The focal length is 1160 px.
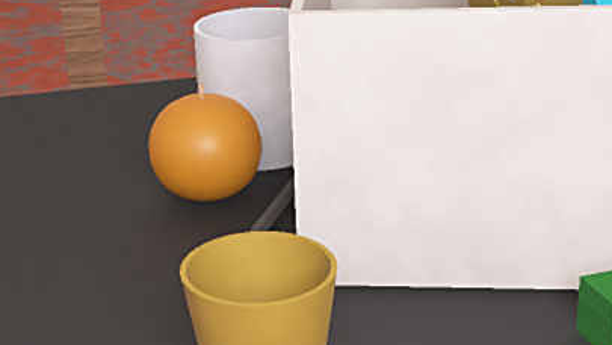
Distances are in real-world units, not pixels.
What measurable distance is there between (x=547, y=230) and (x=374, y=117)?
121 mm

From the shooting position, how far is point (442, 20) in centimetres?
63.8

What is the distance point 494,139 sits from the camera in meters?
0.66

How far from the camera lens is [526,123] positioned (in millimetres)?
659

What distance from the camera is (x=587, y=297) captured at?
64.3cm

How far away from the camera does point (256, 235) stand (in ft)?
1.99

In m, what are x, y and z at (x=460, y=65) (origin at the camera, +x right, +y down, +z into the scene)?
(0.085, -0.059, 0.648)

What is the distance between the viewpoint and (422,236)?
0.69m

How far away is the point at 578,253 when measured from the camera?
68.8 cm

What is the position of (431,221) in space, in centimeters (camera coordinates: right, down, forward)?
(7.3, 2.9, 68.7)

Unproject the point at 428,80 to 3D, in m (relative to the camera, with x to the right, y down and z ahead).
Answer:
(0.068, -0.051, 0.653)

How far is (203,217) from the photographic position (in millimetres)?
807

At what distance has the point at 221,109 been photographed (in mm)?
800
